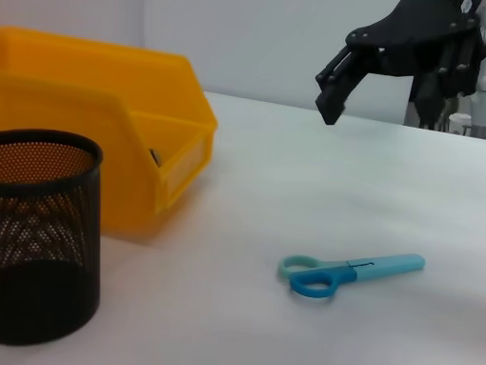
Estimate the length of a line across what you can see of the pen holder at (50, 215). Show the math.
True size ~ 12.8 cm
Opposite edges: (38, 131), (38, 342)
Apparent size = 342 - 131 = 211 px
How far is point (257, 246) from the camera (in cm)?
46.5
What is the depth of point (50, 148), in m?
0.371
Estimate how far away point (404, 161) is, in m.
0.678
